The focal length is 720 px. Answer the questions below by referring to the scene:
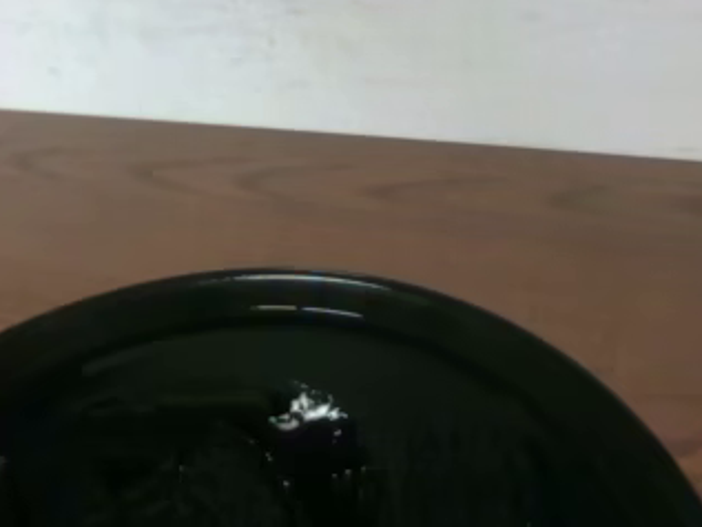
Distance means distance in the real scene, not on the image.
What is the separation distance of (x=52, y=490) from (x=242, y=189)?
0.286m

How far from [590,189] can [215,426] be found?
0.339 meters

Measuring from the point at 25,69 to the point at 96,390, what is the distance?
17.40 inches

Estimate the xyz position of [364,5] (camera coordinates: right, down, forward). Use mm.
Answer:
(11, -207, 570)

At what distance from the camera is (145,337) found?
0.387 meters

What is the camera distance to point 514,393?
341 millimetres

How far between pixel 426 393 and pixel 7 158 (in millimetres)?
441

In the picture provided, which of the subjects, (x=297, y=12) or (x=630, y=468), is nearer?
(x=630, y=468)

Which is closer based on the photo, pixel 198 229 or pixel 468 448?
pixel 468 448

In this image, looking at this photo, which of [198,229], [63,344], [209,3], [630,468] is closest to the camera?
[630,468]

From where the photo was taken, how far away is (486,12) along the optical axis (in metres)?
0.552

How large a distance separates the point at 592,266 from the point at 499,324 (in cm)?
11.5

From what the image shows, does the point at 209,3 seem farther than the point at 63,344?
Yes

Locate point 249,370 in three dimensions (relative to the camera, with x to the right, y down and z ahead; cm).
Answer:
(-5.1, 5.4, 36.5)

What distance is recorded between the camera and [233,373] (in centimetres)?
36.4

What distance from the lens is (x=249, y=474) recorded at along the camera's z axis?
1.017 feet

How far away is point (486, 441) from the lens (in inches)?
12.65

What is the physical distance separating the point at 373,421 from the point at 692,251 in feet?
0.840

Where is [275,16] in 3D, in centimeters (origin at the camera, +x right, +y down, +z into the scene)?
(-6.2, -20.5, 59.1)

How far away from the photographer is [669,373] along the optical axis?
1.190 ft

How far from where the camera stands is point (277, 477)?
308 millimetres

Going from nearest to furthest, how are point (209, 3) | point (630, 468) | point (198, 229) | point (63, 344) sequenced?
1. point (630, 468)
2. point (63, 344)
3. point (198, 229)
4. point (209, 3)

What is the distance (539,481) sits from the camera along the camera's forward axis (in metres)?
0.302
